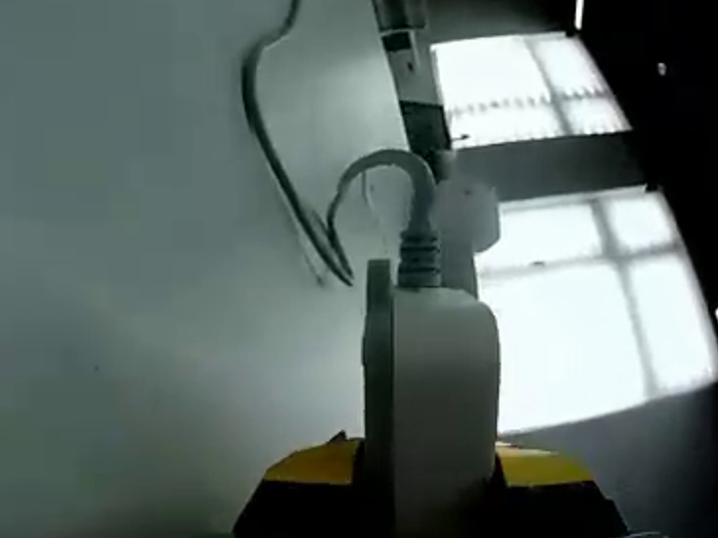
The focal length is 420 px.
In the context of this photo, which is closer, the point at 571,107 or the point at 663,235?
the point at 663,235

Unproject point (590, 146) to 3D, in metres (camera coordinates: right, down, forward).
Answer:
(1.963, -1.053, 3.048)

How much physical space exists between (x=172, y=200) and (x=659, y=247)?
329.9cm

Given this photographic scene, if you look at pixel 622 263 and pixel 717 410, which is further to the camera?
pixel 622 263

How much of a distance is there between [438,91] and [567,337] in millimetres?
2613

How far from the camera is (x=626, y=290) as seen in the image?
8.060ft

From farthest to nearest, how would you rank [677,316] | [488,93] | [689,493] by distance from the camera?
[488,93] > [677,316] > [689,493]

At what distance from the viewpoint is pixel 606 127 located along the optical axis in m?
3.13

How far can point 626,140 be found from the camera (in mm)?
2979

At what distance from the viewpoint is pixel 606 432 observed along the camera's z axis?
2.09 metres

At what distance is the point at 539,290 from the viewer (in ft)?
8.80

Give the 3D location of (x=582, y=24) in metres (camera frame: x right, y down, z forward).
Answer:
(2.365, -2.702, 3.480)

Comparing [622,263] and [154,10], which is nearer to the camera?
[154,10]

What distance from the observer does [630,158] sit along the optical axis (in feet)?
9.51

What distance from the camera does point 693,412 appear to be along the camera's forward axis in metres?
1.92

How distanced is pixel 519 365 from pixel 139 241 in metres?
2.71

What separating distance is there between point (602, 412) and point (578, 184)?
5.886ft

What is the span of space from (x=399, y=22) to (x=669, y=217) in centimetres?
265.8

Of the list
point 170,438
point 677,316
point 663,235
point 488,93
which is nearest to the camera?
point 170,438

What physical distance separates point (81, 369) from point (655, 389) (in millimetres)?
2904

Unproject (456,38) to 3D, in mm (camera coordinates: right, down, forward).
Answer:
(1050, -2658, 4153)

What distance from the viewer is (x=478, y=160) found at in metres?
3.26

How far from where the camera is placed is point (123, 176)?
0.10 m
